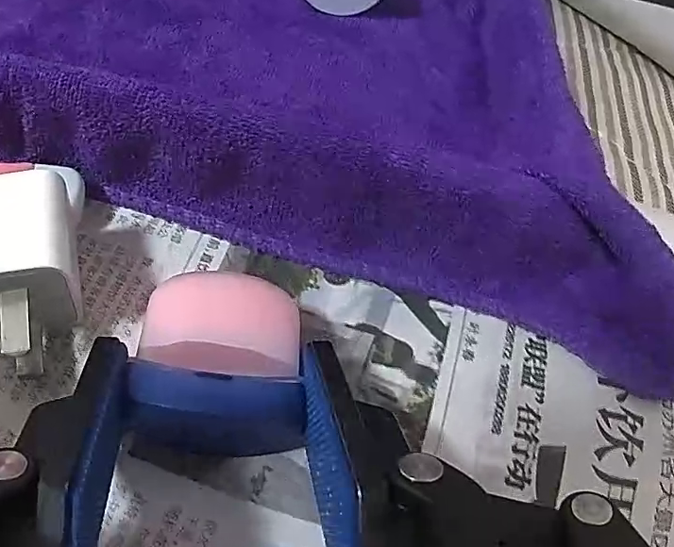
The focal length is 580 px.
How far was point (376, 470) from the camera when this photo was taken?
8.4cm

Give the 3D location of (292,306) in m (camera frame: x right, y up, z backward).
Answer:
(-0.010, -0.007, -0.126)

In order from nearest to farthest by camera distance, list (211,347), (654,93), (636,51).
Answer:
1. (211,347)
2. (654,93)
3. (636,51)

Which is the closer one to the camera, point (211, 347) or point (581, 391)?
point (211, 347)

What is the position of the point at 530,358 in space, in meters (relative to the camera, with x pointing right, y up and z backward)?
(0.050, -0.022, -0.144)

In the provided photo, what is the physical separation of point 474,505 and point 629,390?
8.7 cm

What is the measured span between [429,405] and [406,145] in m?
0.059

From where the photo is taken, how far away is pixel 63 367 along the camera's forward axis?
0.396 ft

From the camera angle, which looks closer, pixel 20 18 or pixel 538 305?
pixel 538 305

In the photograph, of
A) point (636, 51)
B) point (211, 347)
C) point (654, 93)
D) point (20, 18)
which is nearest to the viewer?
point (211, 347)

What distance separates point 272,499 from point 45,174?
8.8cm

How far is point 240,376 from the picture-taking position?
109 millimetres

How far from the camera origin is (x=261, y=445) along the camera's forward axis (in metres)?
0.115

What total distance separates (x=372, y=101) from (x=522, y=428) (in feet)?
0.364

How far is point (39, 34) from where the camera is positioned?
0.178 m

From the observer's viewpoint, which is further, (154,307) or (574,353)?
(574,353)

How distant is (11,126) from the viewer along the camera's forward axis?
0.129m

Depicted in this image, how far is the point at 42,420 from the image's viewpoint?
0.083 meters

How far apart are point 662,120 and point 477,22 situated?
96 mm

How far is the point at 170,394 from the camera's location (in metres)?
0.103

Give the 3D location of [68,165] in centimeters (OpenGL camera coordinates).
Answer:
(-6.9, 2.7, -13.6)

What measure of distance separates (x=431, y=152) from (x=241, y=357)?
0.060 m

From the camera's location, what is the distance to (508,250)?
0.131 m
